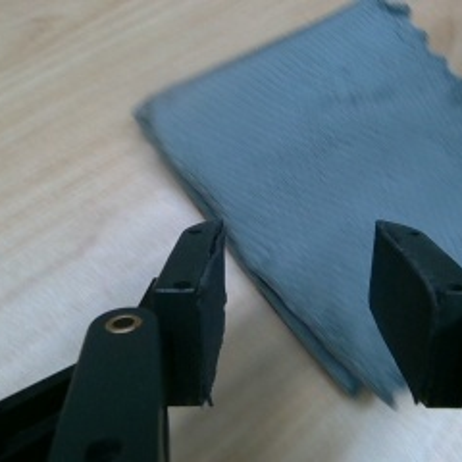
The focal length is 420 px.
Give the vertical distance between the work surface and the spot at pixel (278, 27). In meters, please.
0.000
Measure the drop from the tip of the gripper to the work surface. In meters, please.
0.018
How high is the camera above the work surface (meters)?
0.123
